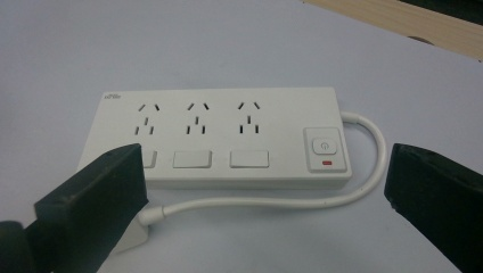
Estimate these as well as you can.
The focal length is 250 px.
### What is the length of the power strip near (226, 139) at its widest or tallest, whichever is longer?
21.3 centimetres

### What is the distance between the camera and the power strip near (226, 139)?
20.1 centimetres

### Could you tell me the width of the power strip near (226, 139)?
8.8 centimetres

